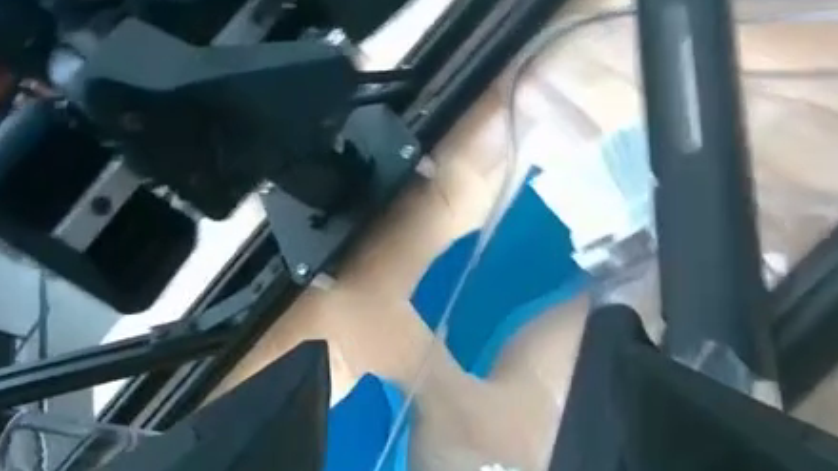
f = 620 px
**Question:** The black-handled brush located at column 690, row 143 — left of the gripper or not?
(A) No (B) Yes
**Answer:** (A) No

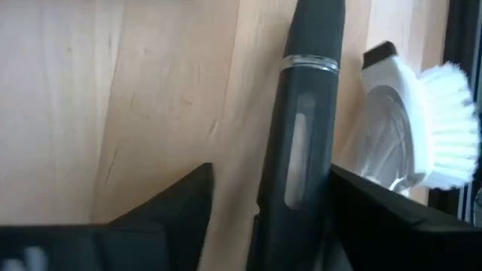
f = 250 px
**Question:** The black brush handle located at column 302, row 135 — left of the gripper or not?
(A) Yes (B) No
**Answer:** (B) No

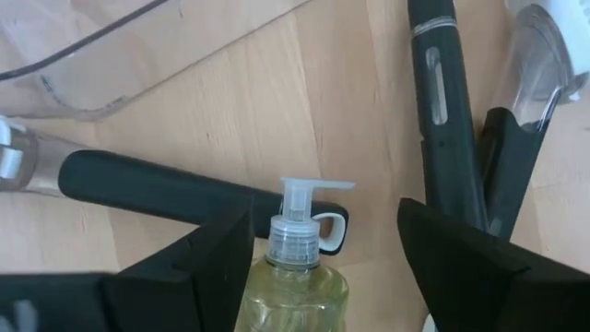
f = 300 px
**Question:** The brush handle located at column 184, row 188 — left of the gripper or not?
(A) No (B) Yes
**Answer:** (B) Yes

